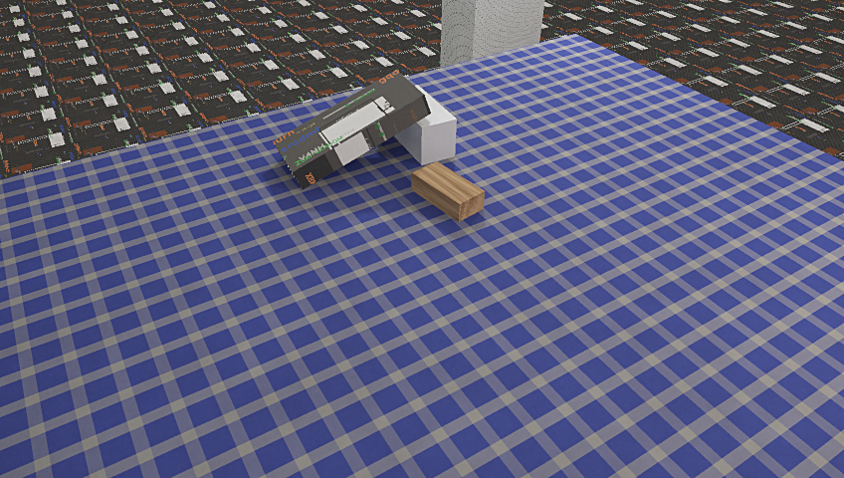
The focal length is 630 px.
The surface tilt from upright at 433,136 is 0°.
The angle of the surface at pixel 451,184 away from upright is 90°.
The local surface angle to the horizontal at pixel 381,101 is 19°.
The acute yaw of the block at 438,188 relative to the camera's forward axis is 41°.
